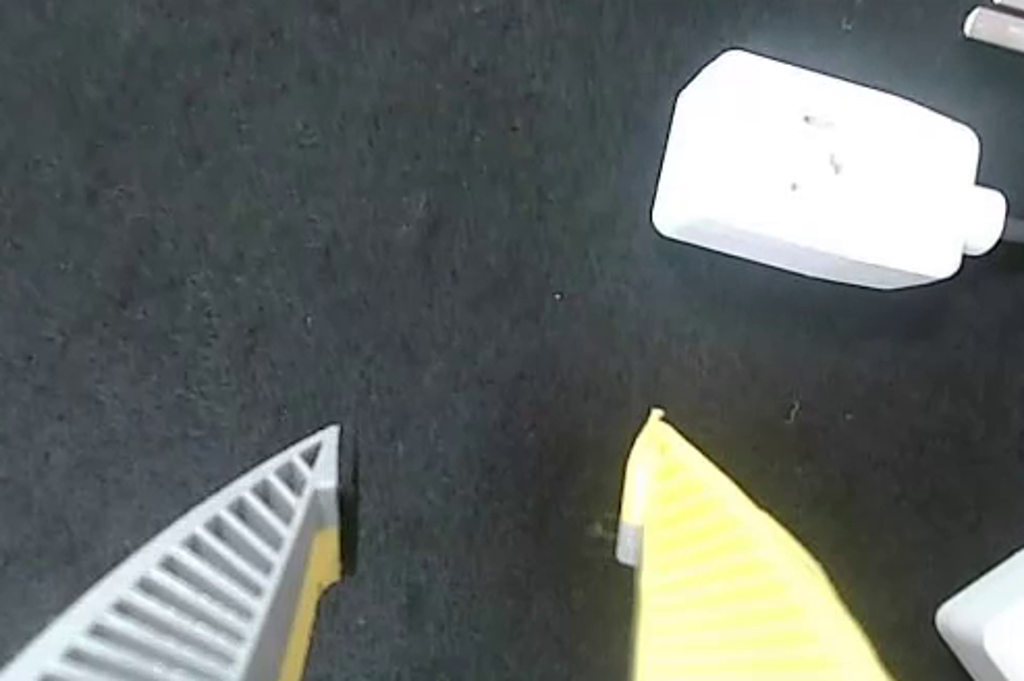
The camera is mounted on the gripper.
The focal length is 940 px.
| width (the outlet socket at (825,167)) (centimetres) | 3.3 |
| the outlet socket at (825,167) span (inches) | 2.3 |
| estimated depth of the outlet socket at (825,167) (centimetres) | 15.5 |
